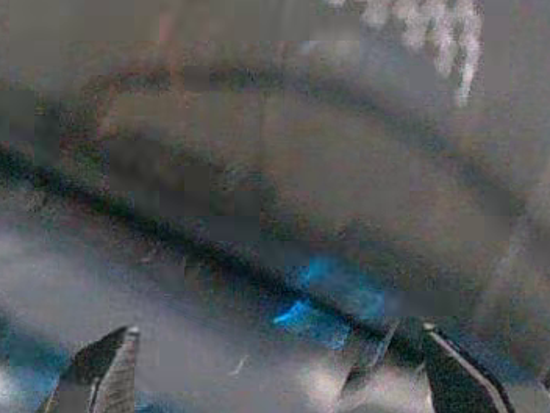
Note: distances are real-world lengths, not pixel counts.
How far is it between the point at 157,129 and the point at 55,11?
3.09 inches

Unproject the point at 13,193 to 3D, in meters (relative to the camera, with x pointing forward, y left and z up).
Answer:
(0.328, 0.140, 0.007)

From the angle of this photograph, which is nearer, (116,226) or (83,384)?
(83,384)

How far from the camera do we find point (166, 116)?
306mm

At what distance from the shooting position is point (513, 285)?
265 mm

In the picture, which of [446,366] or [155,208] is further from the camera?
[155,208]

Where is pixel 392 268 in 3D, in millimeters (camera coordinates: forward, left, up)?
(283, -51, -27)

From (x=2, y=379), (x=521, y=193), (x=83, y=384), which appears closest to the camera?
(x=83, y=384)

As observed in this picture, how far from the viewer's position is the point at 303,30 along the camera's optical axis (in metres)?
0.271

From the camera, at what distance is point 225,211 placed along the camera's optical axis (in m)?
0.307

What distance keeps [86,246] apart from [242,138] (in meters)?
0.098

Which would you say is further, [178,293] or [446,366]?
[178,293]

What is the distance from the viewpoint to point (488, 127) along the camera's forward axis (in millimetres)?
255

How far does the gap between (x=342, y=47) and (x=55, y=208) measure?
0.167 m

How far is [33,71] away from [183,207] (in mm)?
109

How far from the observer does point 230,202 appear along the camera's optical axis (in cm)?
30.4

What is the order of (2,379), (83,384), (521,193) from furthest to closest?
(2,379) → (521,193) → (83,384)

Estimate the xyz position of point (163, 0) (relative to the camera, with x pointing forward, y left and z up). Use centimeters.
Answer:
(29.0, 5.1, 9.2)

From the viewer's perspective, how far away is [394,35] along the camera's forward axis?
10.19 inches

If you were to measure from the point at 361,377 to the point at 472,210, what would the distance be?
0.281 ft

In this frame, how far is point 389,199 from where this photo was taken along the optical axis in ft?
0.906

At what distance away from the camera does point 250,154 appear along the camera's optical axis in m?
0.295

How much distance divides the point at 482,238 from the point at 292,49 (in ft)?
0.361
